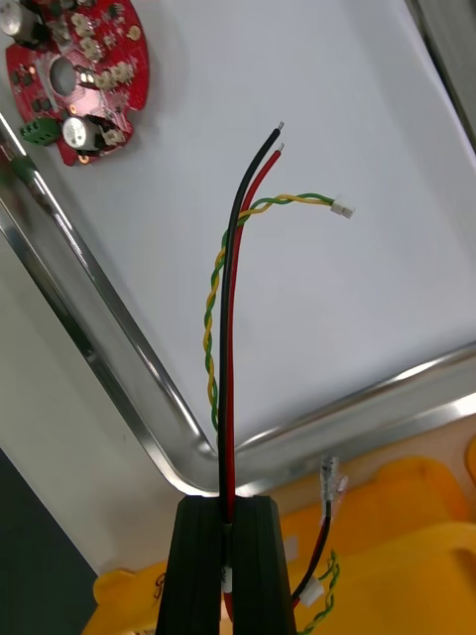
<question>Please tell me the depth of the orange bin @ (406, 537) as seen from the camera.
1) 0.189 m
2) 0.350 m
3) 0.102 m</question>
<answer>1</answer>
<question>What is the depth value of the board @ (77, 78)?
1) 0.208 m
2) 0.119 m</question>
<answer>1</answer>
<question>Let me check the distance from the orange bin @ (406, 537) to the surface at (416, 247).
1) 0.304 m
2) 0.148 m</question>
<answer>2</answer>
<question>0.32 m — is the surface at (366, 85) closer than that to the camera?
1) Yes
2) No</question>
<answer>1</answer>
<question>The surface at (447, 597): how much farther than the surface at (416, 247)?
1) 0.059 m
2) 0.042 m</question>
<answer>1</answer>
<question>In three-dimensional space, how far apart are the board @ (77, 78) and the surface at (406, 493)?
1) 0.879 m
2) 0.615 m
3) 0.301 m
4) 0.431 m</question>
<answer>3</answer>
<question>What's the depth of the surface at (406, 493) in this frame?
1) 0.233 m
2) 0.138 m
3) 0.394 m</question>
<answer>1</answer>
